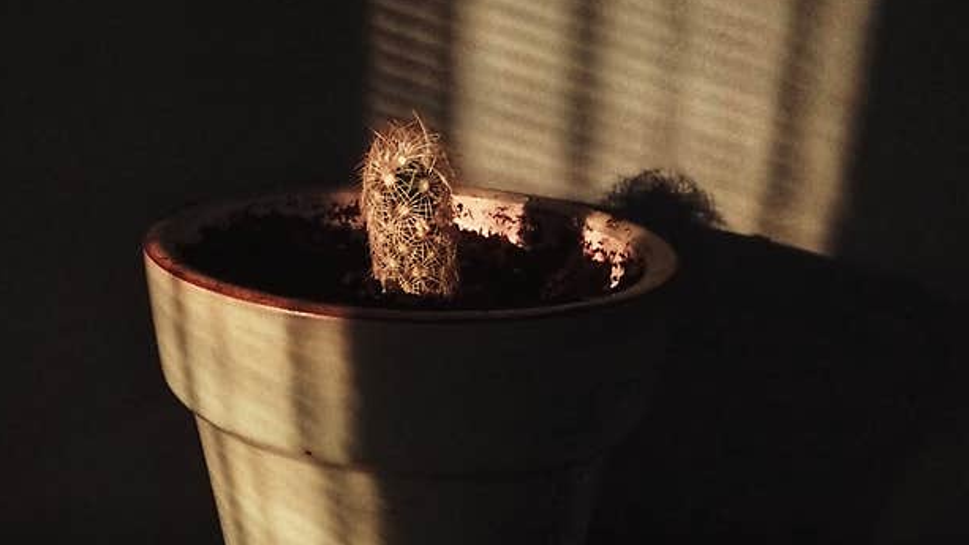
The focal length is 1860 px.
Edge to edge, the small cactus at pixel 410,210 spans 2 cm.
Physically, the small cactus at pixel 410,210 is about 4 cm in length.
Taking its longest dimension, the pot lip at pixel 313,308 measures about 11 cm.
